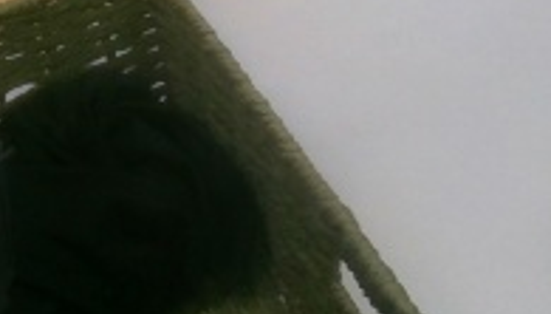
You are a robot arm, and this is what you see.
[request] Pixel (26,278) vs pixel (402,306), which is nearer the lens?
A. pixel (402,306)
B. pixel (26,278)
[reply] A.
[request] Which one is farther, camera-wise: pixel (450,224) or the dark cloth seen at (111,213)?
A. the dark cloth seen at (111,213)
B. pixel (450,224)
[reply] B.
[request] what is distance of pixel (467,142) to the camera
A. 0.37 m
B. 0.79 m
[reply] A.
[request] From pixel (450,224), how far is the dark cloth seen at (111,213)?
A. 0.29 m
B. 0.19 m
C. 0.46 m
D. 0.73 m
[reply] B.
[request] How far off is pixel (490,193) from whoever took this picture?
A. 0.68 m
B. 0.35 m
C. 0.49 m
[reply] B.
